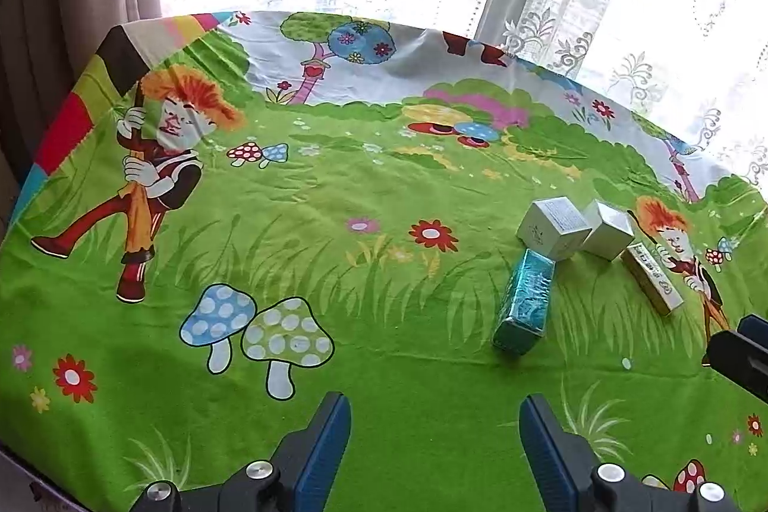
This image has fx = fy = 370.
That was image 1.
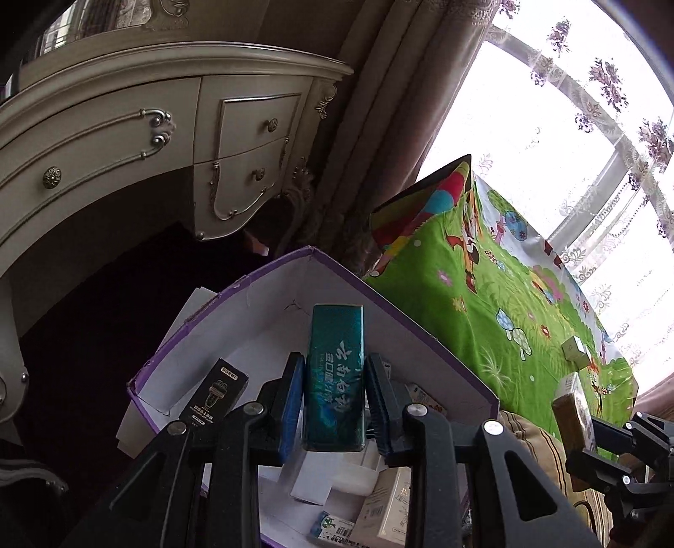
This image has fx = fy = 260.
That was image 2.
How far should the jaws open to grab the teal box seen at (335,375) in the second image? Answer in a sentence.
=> The teal box seen at (335,375) in the second image is approximately 2.3 cm in width.
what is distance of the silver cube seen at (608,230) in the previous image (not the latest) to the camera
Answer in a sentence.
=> The camera sees the silver cube seen at (608,230) in the previous image (not the latest) at a depth of 30.2 cm.
